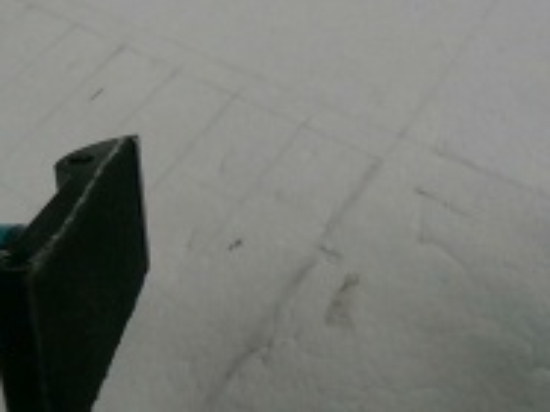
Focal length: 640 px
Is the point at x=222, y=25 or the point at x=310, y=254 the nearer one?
The point at x=310, y=254, it seems.
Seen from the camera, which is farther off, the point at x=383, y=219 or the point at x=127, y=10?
The point at x=127, y=10 is the farther one.
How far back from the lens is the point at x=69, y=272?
Estimated at 7.2 cm.
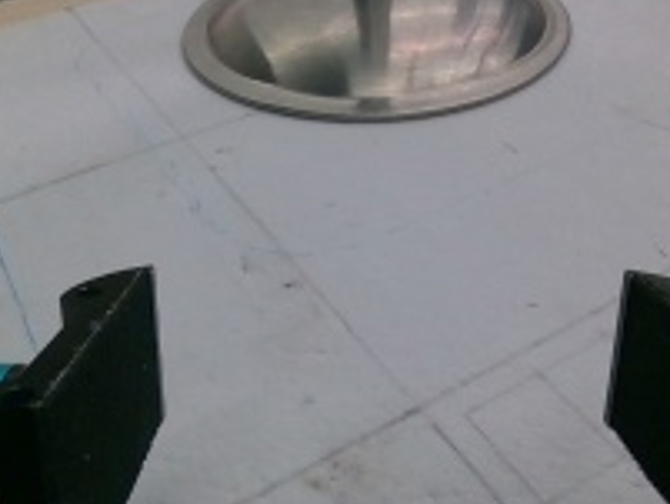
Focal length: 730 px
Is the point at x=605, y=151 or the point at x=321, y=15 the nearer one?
The point at x=605, y=151, it seems.
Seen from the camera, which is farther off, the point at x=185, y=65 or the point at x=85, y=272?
The point at x=185, y=65 is the farther one.
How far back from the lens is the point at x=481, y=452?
Estimated at 14.0 cm.
